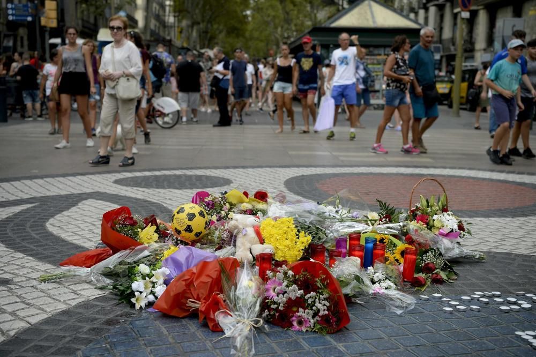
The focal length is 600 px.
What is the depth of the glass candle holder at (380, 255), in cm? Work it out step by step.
Endpoints: (375, 243), (373, 265)
Physical span: about 15.0 cm
Apparent span = sqrt((375 - 373)^2 + (265 - 243)^2) = 22 px
Distance = focal length * physical span / apparent span = 600 * 15.0 / 22 = 409.1 cm
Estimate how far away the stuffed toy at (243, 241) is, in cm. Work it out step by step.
Endpoints: (243, 214), (243, 261)
Physical span: about 31.6 cm
Apparent span = 261 - 214 = 47 px
Distance = focal length * physical span / apparent span = 600 * 31.6 / 47 = 403.4 cm
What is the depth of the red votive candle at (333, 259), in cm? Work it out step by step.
Endpoints: (331, 249), (331, 267)
Physical span: about 12.0 cm
Apparent span = 267 - 249 = 18 px
Distance = focal length * physical span / apparent span = 600 * 12.0 / 18 = 400.0 cm
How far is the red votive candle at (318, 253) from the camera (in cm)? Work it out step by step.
Endpoints: (321, 244), (321, 263)
Physical span: about 12.7 cm
Apparent span = 263 - 244 = 19 px
Distance = focal length * physical span / apparent span = 600 * 12.7 / 19 = 401.1 cm
